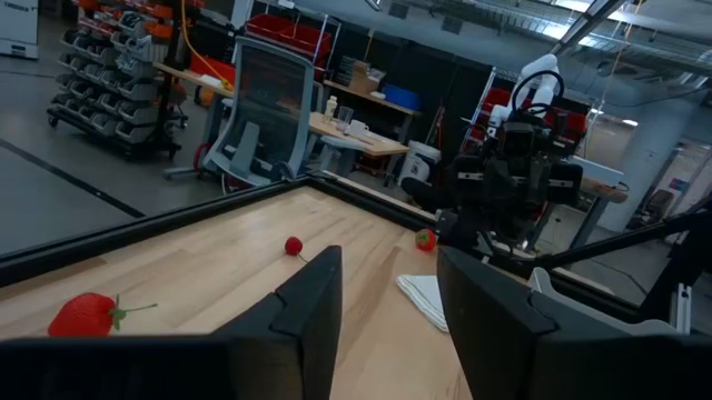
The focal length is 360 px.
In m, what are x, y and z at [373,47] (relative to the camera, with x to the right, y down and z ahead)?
(0.181, -1.905, 4.380)

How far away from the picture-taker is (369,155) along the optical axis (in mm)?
2173

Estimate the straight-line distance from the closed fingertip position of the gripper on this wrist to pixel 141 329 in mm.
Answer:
290

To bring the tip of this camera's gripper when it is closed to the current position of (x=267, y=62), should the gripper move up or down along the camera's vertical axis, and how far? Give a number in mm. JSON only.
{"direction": "up", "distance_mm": 663}

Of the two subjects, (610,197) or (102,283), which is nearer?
(102,283)

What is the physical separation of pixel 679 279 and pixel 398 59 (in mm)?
4130

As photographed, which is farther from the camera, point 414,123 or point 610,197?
point 414,123

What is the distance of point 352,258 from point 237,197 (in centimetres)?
21.7

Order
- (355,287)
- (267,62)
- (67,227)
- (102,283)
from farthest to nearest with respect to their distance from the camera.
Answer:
1. (67,227)
2. (267,62)
3. (355,287)
4. (102,283)

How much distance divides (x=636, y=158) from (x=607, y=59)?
3.947 ft

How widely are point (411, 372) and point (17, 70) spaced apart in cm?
576.5

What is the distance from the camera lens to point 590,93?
4.256m

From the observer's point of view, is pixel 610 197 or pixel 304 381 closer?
pixel 304 381

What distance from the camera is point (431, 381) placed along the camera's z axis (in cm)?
35.8

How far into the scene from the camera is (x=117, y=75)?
109.12 inches

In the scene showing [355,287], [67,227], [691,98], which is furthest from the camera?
[691,98]

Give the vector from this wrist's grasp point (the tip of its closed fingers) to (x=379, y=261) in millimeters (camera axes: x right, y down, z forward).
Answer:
(24, 75, 470)

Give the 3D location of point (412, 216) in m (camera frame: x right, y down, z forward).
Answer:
(0.123, 0.030, 0.823)

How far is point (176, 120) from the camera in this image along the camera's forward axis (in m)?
3.315

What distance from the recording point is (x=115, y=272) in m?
0.359

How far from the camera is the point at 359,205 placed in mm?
811

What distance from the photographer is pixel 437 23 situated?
15.315ft

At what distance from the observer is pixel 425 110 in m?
4.317

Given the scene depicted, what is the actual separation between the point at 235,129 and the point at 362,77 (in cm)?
276.5

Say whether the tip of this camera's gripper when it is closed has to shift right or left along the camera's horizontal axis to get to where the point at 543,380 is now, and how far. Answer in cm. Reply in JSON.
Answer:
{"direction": "right", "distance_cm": 2.0}

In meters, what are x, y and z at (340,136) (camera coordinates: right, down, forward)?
(-0.103, -0.399, 2.145)

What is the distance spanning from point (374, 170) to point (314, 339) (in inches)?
178.62
